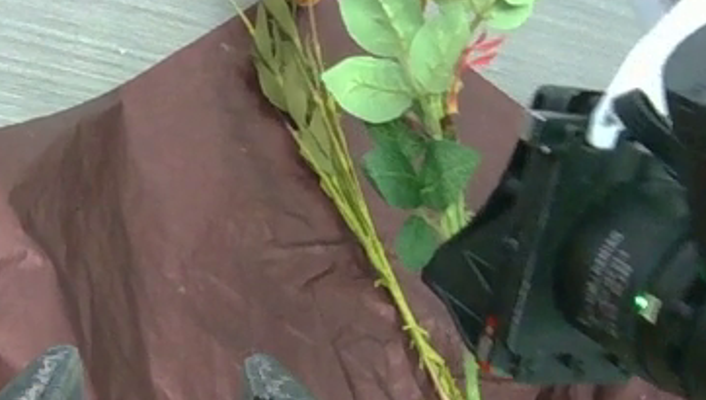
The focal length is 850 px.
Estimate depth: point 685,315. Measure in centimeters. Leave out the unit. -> 24.6
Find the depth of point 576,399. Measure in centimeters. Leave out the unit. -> 47.8
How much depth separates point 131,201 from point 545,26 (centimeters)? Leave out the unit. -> 26.7
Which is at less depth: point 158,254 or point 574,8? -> point 158,254
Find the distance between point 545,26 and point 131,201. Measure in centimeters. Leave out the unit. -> 40.4
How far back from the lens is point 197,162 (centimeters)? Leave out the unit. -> 50.5
